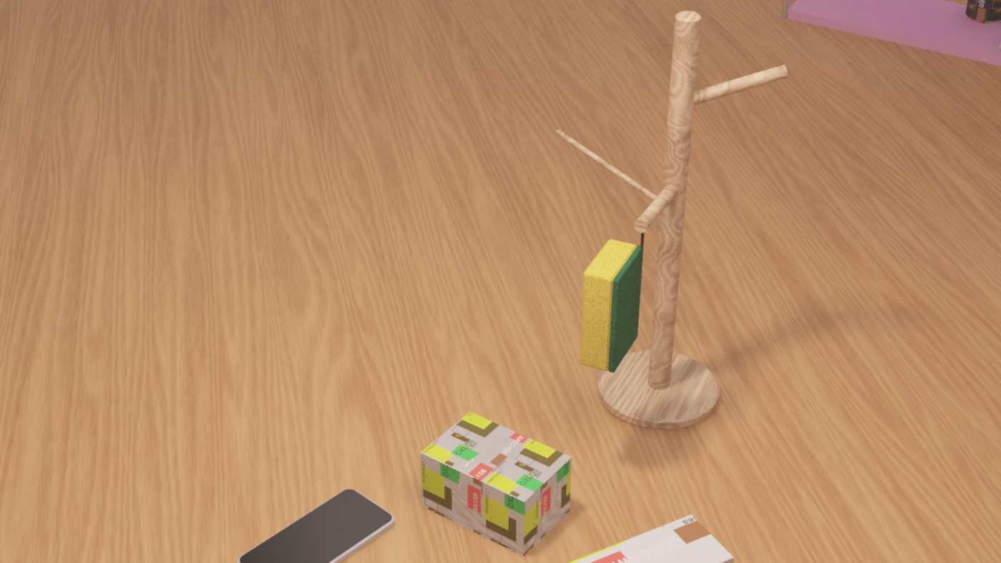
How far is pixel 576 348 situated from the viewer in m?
1.630

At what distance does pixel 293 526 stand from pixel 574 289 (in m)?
0.534

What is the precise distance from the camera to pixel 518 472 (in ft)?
4.368

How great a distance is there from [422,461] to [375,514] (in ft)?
0.234

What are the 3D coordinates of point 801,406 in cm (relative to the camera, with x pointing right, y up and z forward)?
(33.2, -13.8, 153.7)

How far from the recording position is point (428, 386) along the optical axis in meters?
1.565

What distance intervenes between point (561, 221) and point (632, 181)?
42.1 centimetres

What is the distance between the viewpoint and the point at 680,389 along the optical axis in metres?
1.540

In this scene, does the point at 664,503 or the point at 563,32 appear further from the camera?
the point at 563,32

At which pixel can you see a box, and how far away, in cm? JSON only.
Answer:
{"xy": [496, 482], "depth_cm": 131.9}

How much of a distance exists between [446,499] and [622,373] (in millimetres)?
297

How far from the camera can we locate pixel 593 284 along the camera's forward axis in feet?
4.290

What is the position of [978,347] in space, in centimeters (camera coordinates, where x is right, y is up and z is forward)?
(56.0, -7.8, 163.5)

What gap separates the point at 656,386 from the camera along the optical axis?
1.536m

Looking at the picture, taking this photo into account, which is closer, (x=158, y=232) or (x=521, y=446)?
(x=521, y=446)

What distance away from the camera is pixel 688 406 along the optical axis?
1513 millimetres

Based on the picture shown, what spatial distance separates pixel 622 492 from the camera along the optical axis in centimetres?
141.3
